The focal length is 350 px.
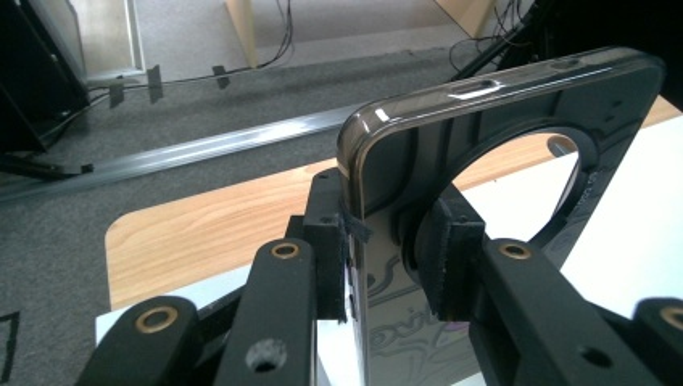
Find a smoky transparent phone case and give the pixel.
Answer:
(484, 137)

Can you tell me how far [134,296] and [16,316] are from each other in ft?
2.997

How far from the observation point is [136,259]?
0.322 meters

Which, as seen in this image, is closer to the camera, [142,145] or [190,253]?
[190,253]

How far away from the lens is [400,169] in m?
0.081

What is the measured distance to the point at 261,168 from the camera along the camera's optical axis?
123.5 cm

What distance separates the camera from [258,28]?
1.645 metres

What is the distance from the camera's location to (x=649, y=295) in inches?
13.25

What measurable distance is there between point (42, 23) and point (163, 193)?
60.2cm

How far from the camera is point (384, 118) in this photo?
7.7 centimetres

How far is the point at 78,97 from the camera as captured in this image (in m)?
1.233

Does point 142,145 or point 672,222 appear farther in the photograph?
point 142,145

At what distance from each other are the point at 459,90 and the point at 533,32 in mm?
1628

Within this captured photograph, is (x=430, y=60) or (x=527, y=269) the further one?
(x=430, y=60)

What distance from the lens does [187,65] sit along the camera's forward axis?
4.961ft

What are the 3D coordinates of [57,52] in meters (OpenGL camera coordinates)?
(-0.907, 0.451, -1.108)

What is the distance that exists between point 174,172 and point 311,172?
953 mm

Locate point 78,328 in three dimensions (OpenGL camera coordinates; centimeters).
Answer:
(-67.8, -35.0, -89.2)
